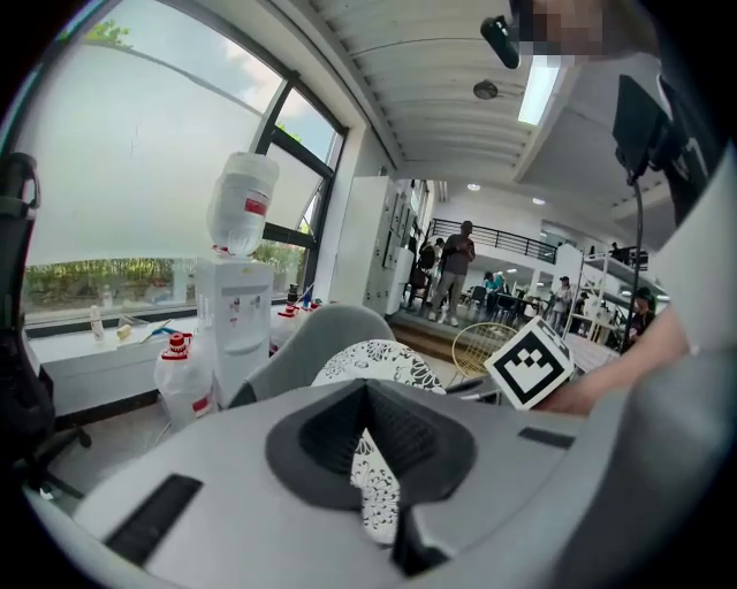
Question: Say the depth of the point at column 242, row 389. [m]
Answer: 0.306 m

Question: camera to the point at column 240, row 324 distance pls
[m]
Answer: 0.711 m

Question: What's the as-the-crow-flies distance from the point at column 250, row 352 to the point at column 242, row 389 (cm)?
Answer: 58.0 cm

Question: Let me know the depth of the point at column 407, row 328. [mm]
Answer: 2491 mm

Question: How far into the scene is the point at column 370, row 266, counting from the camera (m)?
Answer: 1.645 m

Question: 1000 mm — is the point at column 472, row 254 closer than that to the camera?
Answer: No

